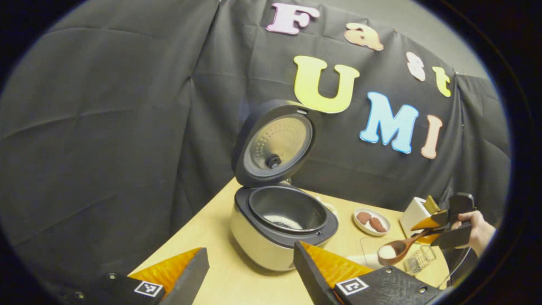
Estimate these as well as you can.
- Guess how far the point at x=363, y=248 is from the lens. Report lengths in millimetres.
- 506 mm.
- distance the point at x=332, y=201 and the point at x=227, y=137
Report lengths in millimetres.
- 704 mm.
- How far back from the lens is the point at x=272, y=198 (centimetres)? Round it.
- 53 cm.
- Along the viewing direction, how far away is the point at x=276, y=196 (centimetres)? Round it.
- 53 cm.
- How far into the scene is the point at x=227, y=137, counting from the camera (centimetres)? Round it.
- 96 cm.
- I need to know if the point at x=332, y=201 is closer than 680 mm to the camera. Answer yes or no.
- No.
